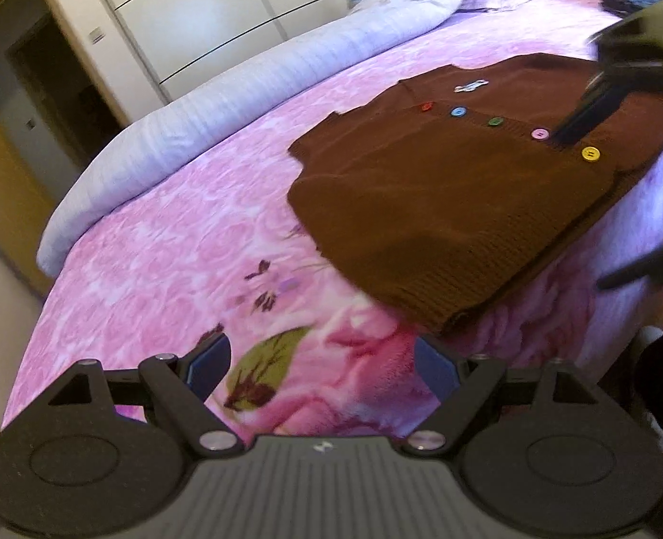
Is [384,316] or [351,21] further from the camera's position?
[351,21]

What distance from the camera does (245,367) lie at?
0.842 feet

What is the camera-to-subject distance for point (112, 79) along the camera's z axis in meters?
1.691

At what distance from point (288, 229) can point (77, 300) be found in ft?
1.469

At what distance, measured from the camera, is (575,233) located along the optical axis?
0.221 m

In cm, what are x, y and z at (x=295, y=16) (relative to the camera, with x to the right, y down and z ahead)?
(-23.2, -163.4, 188.8)

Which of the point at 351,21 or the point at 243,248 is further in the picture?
the point at 351,21

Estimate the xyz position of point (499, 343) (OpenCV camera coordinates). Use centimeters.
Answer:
(12.8, 5.7, 24.7)

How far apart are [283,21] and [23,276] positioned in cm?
225.4

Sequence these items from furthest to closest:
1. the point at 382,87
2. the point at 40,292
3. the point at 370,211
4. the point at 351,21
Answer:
the point at 40,292
the point at 351,21
the point at 382,87
the point at 370,211

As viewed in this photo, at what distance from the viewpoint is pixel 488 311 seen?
0.215 meters

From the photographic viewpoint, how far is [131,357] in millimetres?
332

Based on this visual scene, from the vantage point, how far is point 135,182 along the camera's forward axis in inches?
32.26

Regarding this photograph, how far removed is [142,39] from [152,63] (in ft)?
0.597

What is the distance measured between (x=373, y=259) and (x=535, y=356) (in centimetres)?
17.9

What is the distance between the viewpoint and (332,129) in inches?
22.26

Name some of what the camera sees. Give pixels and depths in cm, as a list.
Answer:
- brown knitted cardigan (449, 185): 30.9 cm
- rolled pale duvet (234, 109): 82.4 cm
- pink floral bedspread (186, 243): 48.7 cm

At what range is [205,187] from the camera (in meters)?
0.643
